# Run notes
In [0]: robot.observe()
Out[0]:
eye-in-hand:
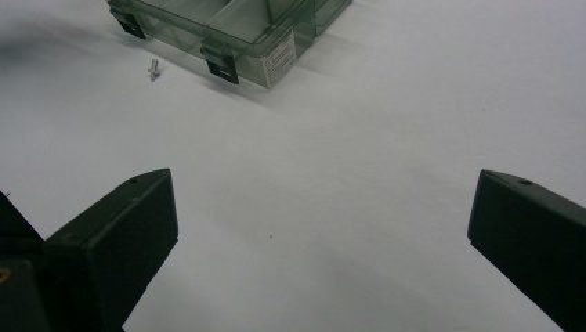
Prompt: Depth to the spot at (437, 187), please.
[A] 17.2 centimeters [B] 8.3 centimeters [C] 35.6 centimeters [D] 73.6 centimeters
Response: A

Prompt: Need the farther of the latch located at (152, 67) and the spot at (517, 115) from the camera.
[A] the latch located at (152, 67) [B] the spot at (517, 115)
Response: A

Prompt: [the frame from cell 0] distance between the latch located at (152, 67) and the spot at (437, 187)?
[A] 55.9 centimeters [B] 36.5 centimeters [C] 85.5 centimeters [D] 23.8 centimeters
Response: D

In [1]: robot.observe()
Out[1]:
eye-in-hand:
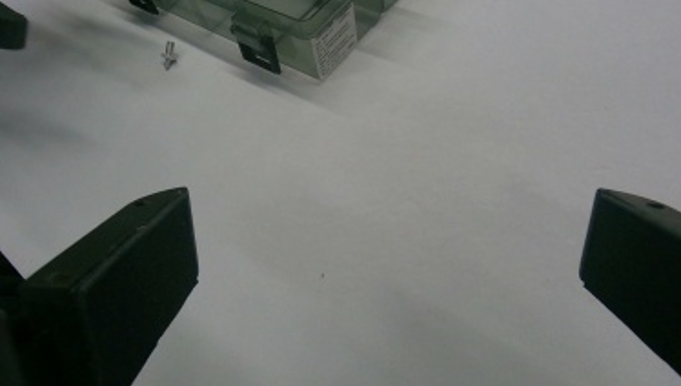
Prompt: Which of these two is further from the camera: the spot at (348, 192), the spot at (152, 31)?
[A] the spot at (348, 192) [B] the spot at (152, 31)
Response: B

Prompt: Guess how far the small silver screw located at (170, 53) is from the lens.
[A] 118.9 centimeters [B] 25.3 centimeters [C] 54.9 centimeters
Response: B

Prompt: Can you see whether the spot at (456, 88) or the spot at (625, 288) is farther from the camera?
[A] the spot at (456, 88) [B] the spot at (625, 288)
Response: A

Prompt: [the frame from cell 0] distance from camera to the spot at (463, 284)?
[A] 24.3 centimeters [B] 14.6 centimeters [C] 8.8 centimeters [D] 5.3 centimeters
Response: B

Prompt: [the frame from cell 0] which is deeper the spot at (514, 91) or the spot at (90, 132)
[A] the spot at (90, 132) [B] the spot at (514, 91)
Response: A

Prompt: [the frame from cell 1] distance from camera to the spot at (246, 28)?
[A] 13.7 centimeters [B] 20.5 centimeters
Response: B

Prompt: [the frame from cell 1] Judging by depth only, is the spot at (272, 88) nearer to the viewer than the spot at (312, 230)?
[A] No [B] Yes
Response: A

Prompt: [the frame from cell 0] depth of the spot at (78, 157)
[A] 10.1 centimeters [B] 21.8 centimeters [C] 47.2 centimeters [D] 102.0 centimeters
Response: B

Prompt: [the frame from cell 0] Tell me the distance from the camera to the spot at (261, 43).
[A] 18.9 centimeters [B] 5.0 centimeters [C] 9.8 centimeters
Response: A

